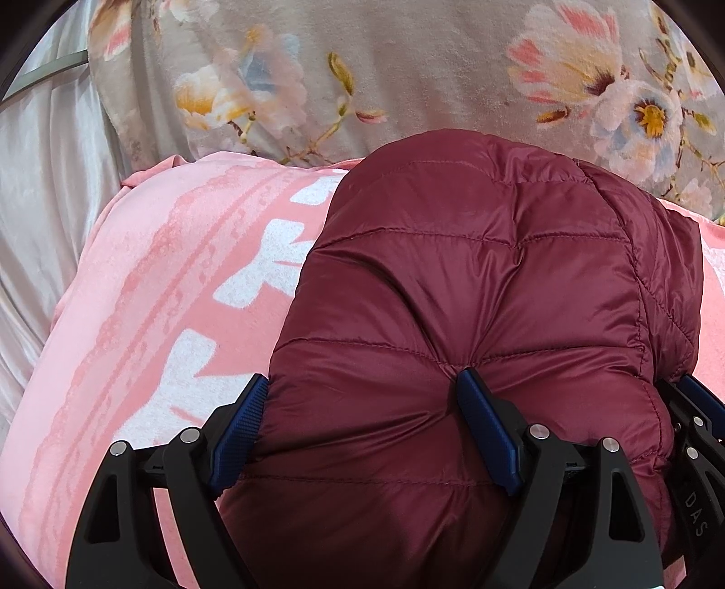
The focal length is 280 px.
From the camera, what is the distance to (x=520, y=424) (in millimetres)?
73

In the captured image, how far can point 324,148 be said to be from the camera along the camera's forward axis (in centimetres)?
39.4

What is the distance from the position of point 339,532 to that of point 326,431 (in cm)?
3.6

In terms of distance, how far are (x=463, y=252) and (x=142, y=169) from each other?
1.895 ft

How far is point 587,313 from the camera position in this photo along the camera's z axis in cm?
8.9

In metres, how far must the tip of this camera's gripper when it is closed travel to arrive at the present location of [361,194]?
0.099

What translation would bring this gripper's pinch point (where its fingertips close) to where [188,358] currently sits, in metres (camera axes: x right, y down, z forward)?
(-0.128, 0.005, 0.043)

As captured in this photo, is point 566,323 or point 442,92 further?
point 442,92

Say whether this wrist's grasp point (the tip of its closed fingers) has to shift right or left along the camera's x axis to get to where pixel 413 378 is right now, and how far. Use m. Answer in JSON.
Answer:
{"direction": "right", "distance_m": 0.019}

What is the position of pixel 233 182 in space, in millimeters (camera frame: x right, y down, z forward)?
(-174, -163, 322)

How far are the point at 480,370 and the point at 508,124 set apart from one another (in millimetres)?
353

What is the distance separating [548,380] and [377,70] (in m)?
0.375

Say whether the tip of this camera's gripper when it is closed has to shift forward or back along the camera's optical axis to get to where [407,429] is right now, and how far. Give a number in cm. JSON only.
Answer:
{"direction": "back", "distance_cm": 3.9}

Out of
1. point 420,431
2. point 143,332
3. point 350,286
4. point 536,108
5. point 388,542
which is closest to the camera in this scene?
point 388,542

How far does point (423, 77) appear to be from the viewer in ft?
0.847

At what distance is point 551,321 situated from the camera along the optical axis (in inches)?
3.75

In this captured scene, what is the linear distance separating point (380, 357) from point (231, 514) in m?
0.084

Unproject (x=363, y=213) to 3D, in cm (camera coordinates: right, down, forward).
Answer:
(0.0, -4.6, 13.8)

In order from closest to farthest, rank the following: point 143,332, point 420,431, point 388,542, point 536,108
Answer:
point 388,542, point 420,431, point 143,332, point 536,108

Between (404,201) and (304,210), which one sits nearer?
(404,201)

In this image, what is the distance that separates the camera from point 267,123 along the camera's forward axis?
0.367 meters

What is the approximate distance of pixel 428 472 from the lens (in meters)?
0.079

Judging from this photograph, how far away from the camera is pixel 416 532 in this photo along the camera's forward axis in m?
0.064

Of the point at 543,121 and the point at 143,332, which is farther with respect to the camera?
the point at 543,121

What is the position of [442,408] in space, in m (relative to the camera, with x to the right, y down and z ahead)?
(0.030, 0.040, 0.099)

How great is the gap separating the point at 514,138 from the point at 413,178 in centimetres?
28.7

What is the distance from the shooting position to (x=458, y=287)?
4.47 inches
